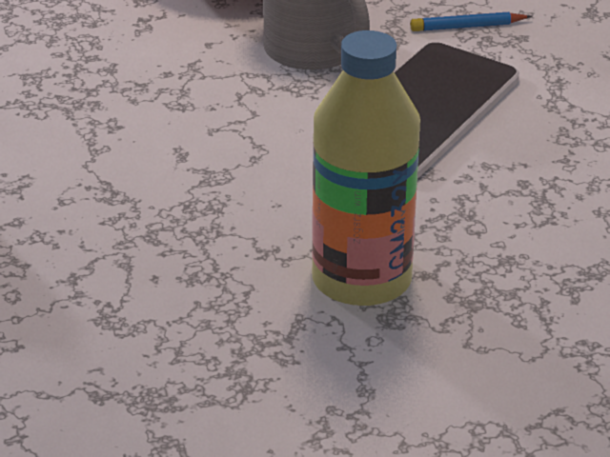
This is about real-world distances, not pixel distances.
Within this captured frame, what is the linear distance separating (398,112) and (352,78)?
0.032 metres

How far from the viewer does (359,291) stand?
1069 mm

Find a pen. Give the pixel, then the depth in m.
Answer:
(465,21), 1.323 m

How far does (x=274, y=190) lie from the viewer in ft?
3.828

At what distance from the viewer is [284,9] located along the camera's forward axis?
1.261 meters

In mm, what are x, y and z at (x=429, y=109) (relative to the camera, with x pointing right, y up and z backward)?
(82, 79, -1229)

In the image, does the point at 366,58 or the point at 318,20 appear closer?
the point at 366,58

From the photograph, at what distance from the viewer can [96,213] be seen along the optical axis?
1146 mm

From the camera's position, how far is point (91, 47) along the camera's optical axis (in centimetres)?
130.5

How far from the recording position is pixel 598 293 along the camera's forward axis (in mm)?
1086

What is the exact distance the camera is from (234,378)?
1.024 meters

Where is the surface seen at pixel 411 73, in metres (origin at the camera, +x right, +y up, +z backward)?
(0.072, 0.106, -1.264)

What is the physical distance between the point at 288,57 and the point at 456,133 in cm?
14.4

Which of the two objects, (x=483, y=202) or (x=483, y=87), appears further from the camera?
(x=483, y=87)

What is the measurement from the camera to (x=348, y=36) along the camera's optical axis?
3.317ft

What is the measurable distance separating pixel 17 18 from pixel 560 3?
396mm

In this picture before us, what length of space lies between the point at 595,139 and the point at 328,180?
0.256 meters

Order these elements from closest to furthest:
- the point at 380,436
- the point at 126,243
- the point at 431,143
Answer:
1. the point at 380,436
2. the point at 126,243
3. the point at 431,143
